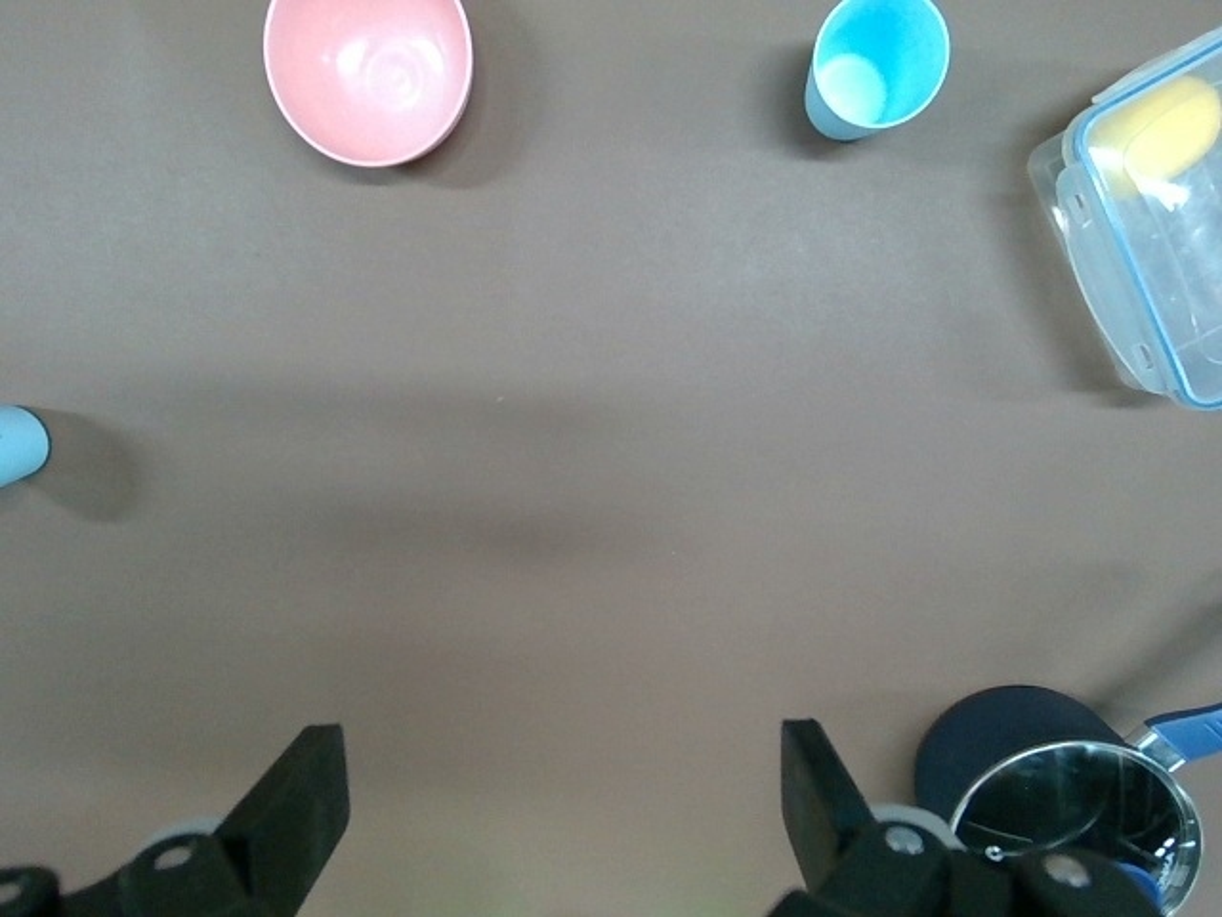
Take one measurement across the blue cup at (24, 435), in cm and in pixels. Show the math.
Actual size ≈ 5.2 cm
Endpoints: (24, 409), (24, 476)
Size in pixels = 476 − 409 = 67 px
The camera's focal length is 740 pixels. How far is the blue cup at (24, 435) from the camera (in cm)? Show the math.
Depth = focal length × actual size / size in pixels = 740 × 5.2 / 67 = 57.4 cm
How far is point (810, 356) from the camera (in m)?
0.54
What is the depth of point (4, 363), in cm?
57.6
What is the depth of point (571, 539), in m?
0.58
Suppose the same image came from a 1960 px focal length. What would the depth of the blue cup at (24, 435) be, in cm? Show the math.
Depth = focal length × actual size / size in pixels = 1960 × 5.2 / 67 = 152.1 cm
